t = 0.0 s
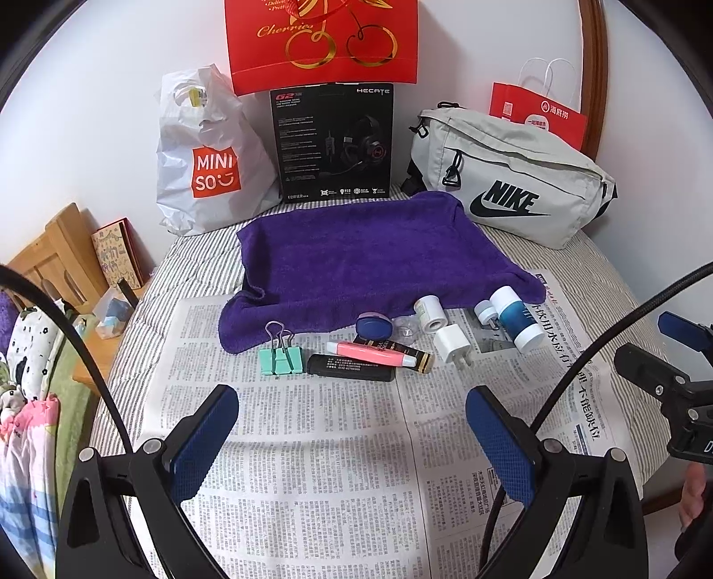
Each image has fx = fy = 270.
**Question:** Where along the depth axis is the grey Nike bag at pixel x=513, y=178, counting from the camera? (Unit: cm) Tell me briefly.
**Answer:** 35.8 centimetres.

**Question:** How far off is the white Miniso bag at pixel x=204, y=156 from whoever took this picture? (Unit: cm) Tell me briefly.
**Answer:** Roughly 34.2 centimetres.

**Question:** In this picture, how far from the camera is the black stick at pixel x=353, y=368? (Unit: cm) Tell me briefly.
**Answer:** Looks like 24.9 centimetres.

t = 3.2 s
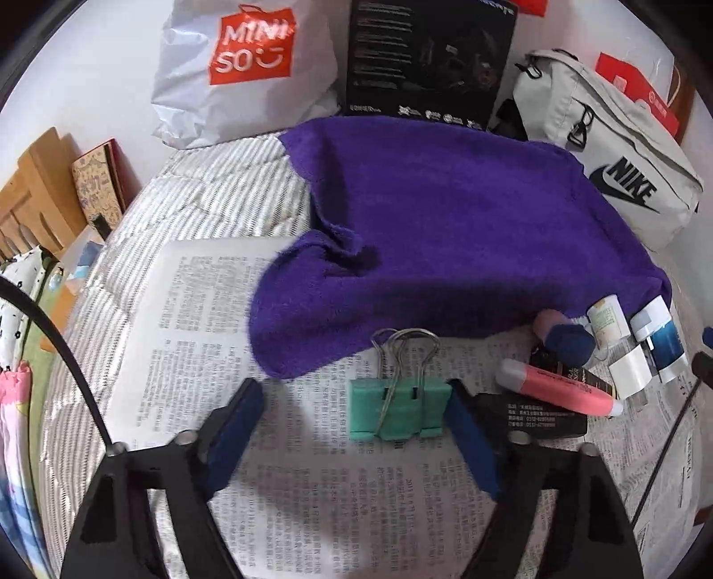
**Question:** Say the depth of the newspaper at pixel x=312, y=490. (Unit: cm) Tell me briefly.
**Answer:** 9.5 centimetres from the camera.

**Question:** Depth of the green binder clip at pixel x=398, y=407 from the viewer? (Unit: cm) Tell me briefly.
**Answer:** About 10.4 centimetres.

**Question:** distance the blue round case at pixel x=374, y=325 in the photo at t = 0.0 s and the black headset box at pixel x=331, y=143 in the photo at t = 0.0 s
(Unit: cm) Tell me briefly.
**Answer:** It comes to 35.1 centimetres.

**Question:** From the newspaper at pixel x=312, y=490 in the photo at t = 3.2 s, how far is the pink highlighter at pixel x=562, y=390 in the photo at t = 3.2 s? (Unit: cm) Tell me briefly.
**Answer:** ~12.6 centimetres

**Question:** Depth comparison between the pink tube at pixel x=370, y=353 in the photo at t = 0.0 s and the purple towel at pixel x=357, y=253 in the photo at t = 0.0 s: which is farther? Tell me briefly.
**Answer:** The purple towel lies farther out.

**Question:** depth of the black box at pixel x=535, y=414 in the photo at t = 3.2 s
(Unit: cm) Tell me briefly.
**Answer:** About 10.4 centimetres from the camera.

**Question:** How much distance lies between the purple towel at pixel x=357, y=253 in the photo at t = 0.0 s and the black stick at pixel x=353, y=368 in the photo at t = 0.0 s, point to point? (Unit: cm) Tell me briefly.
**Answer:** About 18.3 centimetres.

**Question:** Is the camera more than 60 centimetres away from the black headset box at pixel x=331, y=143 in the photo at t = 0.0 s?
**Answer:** Nope

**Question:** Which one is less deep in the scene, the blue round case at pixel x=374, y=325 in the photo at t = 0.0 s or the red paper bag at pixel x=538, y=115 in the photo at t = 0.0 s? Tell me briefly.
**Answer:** That would be the blue round case.

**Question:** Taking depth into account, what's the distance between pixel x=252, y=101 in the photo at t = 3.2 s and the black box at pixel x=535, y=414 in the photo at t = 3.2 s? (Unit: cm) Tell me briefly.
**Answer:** Estimated: 35.3 centimetres.

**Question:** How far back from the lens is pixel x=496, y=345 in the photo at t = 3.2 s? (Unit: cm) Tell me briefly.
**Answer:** Around 13.6 centimetres.

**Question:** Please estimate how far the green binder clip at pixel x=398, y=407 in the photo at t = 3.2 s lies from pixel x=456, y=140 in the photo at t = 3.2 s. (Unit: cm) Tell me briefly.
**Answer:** About 26.0 centimetres apart.

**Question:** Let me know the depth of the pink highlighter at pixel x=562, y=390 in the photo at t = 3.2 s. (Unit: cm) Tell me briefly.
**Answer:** 10.2 centimetres or so.

